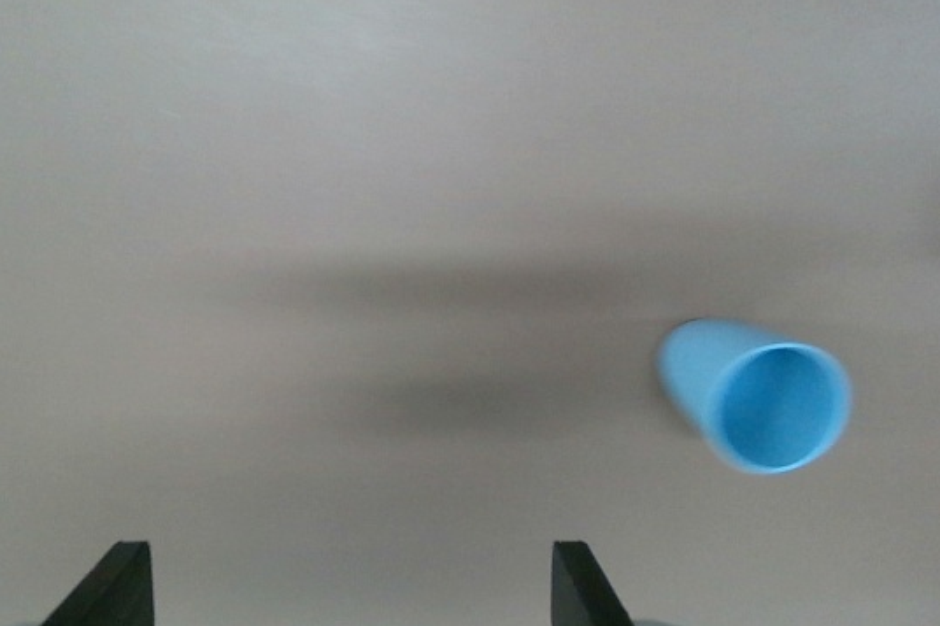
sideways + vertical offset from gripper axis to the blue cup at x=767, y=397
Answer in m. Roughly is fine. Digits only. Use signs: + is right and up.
[+0.26, -0.03]

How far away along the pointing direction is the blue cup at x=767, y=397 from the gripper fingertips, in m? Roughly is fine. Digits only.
0.28

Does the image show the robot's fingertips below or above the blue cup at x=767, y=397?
below

